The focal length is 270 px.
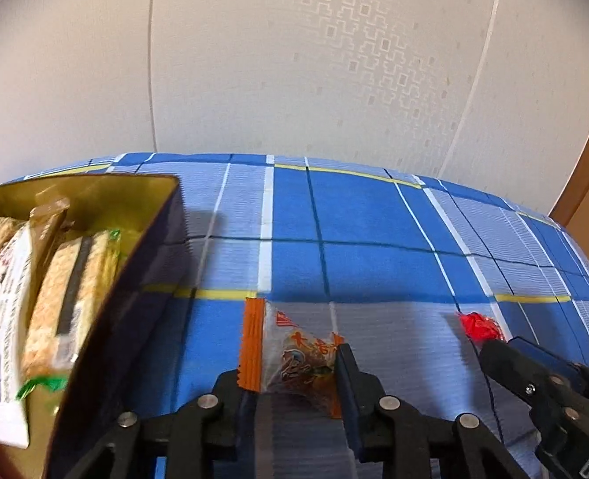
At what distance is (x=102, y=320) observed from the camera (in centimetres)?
7.3

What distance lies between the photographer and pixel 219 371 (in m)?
0.114

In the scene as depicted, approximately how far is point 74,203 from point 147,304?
13.0 cm

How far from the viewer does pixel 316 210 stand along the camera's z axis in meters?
0.218

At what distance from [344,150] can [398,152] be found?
2.94 inches

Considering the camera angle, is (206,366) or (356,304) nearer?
(206,366)

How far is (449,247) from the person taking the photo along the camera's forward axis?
0.210 metres

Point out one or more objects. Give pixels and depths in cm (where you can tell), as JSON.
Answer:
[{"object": "gold-lined tin", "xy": [123, 315], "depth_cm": 8.6}, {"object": "orange-edged clear snack packet", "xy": [282, 346]}, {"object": "red candy", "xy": [479, 326]}]

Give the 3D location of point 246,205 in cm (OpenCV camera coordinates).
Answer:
(-3.8, -2.7, 21.3)

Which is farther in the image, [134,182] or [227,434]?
[134,182]

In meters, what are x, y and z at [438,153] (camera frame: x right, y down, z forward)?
(0.201, -0.129, 0.334)

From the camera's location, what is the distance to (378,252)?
0.190 m

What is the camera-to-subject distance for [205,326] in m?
0.131

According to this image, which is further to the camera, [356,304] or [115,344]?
[356,304]

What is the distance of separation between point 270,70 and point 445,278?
0.882 ft

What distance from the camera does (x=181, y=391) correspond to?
0.102 metres

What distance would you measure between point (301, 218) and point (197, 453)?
17.6 centimetres

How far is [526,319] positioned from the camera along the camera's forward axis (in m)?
0.158
